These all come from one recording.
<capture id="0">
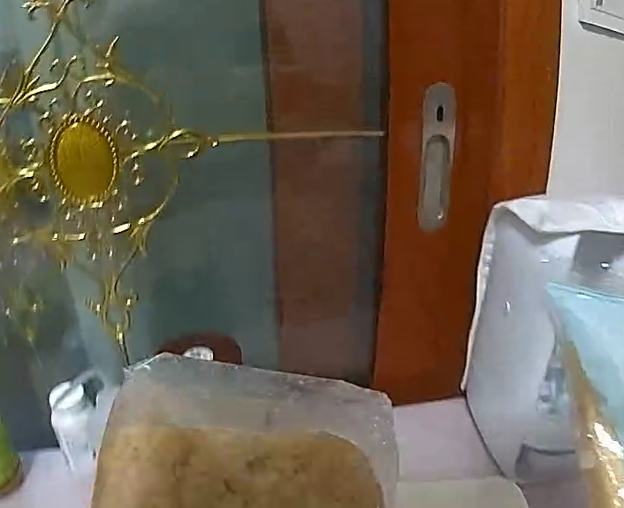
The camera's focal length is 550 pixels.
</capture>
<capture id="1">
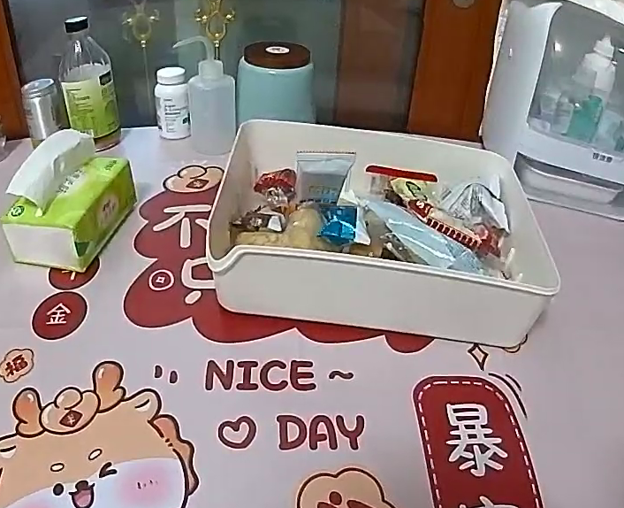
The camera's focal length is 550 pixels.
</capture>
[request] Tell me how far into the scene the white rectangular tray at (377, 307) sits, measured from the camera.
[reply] 47.8 centimeters
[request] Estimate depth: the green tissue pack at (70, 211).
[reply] 50.6 centimeters
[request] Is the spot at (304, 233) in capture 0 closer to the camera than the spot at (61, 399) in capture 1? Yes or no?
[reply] No
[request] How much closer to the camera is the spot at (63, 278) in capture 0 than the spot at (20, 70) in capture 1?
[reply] 19.6 centimeters
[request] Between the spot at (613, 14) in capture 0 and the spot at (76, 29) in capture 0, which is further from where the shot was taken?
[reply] The spot at (613, 14) in capture 0
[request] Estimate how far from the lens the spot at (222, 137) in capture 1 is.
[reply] 73.0 centimeters
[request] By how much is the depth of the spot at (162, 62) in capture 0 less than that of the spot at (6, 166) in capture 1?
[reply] 23.3 centimeters
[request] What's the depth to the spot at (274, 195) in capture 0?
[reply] 56.4 centimeters
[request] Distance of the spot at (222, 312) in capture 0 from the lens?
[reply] 60.4 centimeters
